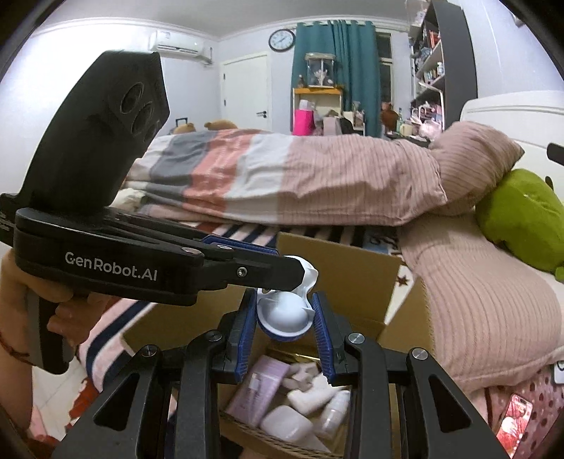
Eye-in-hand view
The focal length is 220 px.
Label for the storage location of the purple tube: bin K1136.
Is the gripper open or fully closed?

The gripper is open, as its two blue-tipped fingers are apart.

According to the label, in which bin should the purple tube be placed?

The purple tube should be placed in bin K1136.

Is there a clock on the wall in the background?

Yes, a round clock is mounted on the wall.

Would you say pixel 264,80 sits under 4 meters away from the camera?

Yep

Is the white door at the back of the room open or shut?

The white door is shut.

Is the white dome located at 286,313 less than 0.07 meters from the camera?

Nope

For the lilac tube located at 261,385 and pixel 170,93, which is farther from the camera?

pixel 170,93

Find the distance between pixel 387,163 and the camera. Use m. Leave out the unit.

0.460

